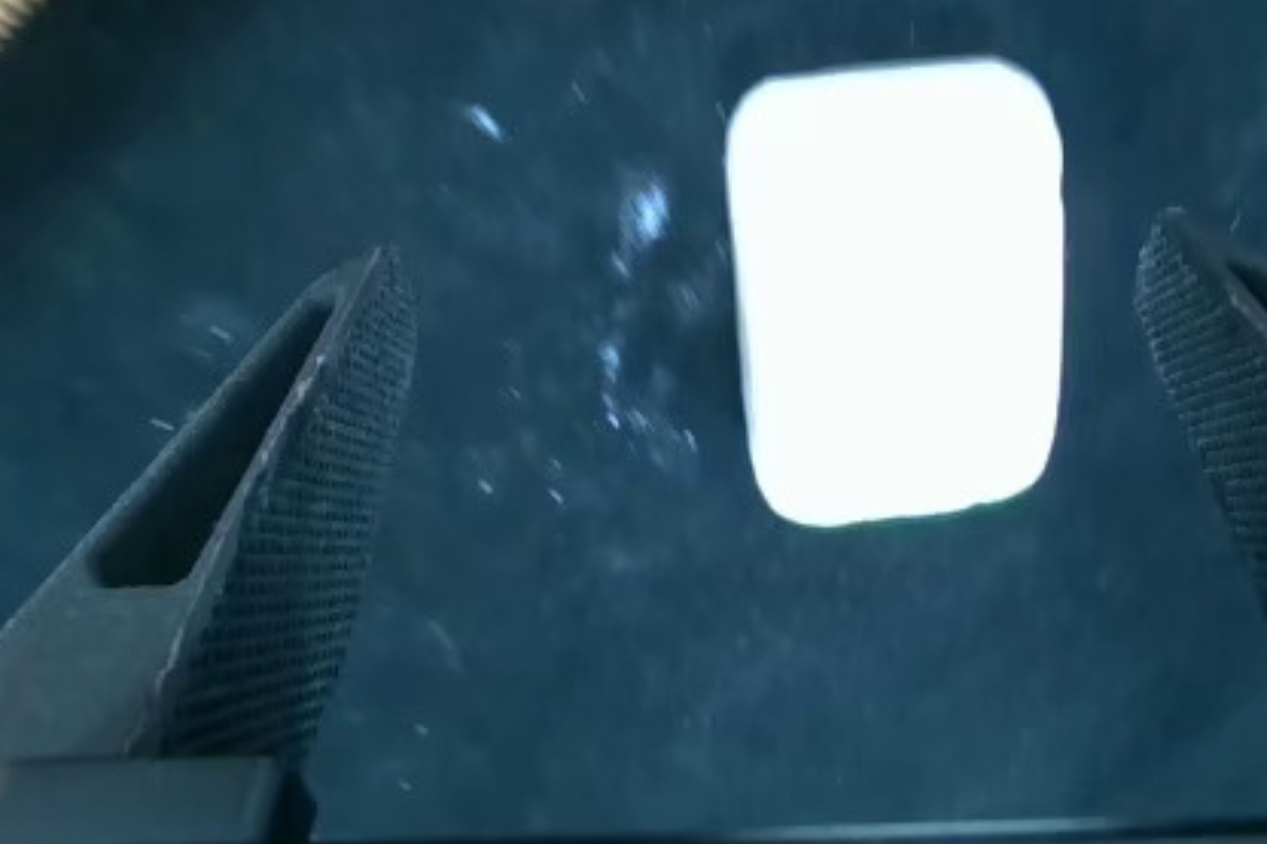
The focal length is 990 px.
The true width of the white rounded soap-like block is 6 centimetres.
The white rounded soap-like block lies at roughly 17 centimetres from the camera.
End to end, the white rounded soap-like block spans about 9 centimetres.
